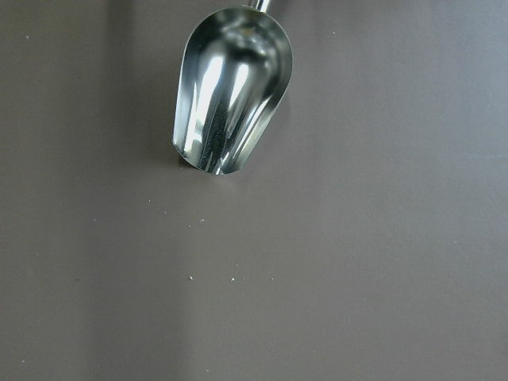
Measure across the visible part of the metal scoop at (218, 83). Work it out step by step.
True size ≈ 9.4 cm
Endpoints: (178, 78), (284, 93)
Size in pixels = √((284 − 178)² + (93 − 78)²) = 107 px
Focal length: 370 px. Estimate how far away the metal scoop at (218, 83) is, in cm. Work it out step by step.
Depth = focal length × true size / size in pixels = 370 × 9.4 / 107 = 32.5 cm
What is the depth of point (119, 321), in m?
0.340
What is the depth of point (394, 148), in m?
0.360
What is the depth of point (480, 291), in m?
0.355
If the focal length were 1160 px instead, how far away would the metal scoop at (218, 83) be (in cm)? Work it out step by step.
Depth = focal length × true size / size in pixels = 1160 × 9.4 / 107 = 101.9 cm
